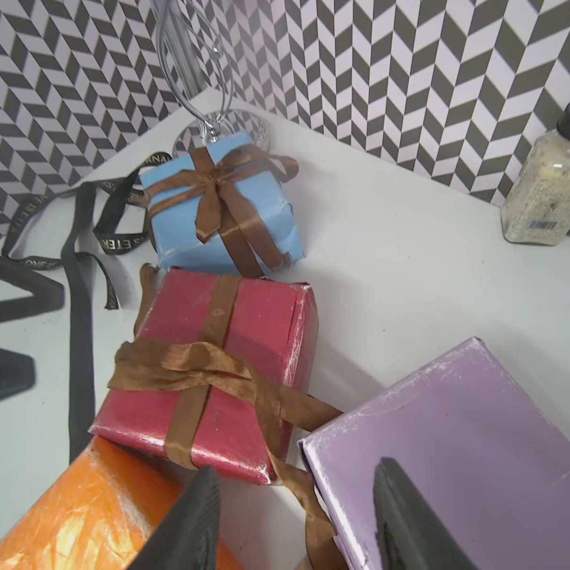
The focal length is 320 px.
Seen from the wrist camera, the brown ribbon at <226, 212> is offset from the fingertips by 2 inches to the left.
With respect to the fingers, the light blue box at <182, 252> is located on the left.
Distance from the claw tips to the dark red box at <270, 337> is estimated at 6 inches.
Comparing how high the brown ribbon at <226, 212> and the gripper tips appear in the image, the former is higher.
